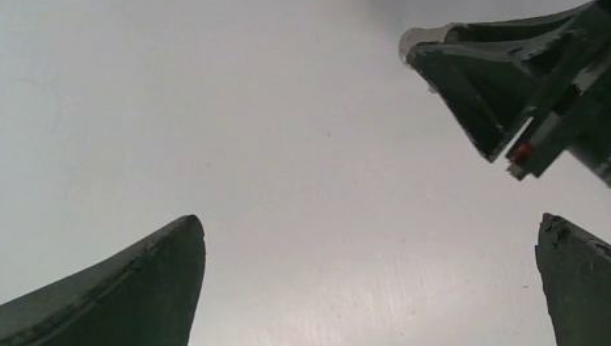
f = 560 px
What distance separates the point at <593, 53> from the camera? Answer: 0.222 meters
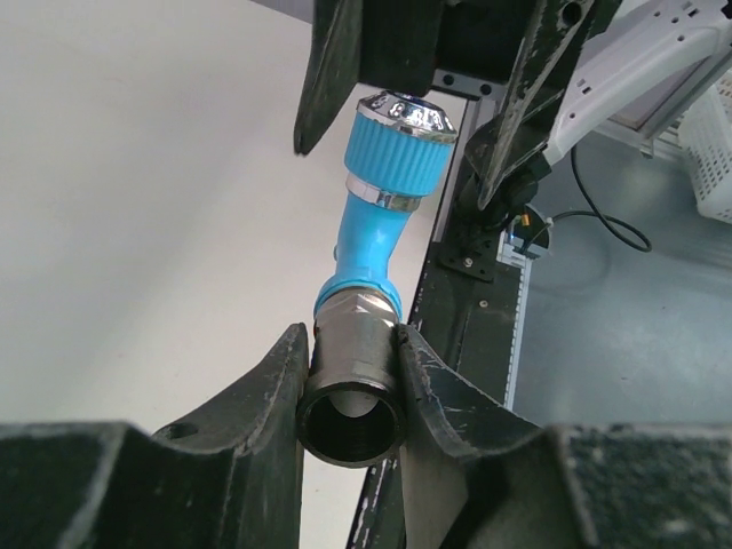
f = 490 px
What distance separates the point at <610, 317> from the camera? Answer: 0.615 meters
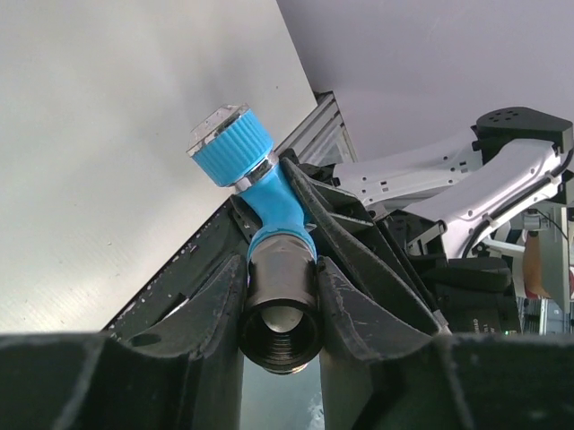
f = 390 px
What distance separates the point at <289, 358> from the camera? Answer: 0.115 meters
